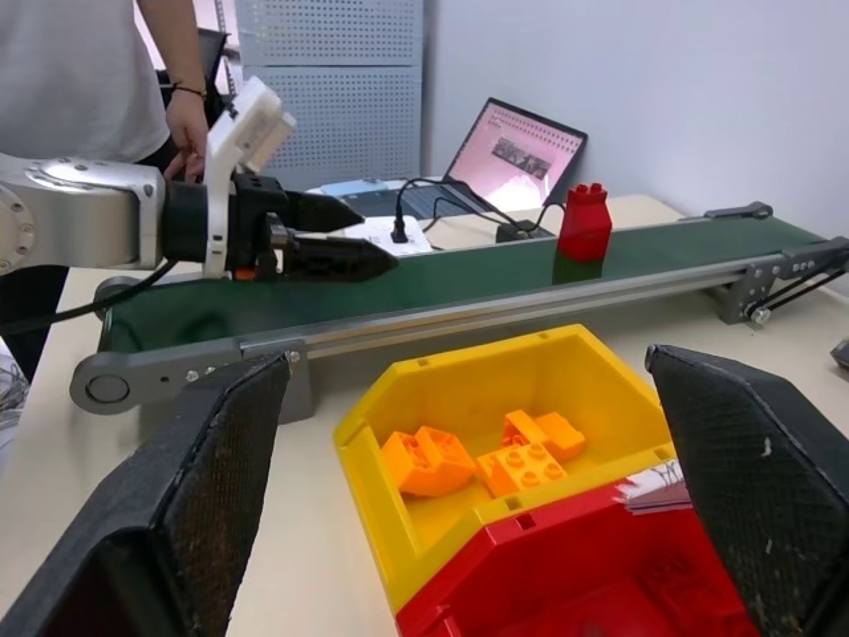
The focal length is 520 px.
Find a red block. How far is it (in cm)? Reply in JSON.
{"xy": [585, 231], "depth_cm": 45.1}
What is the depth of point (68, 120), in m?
0.762
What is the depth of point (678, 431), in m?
0.093
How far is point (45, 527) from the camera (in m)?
0.297
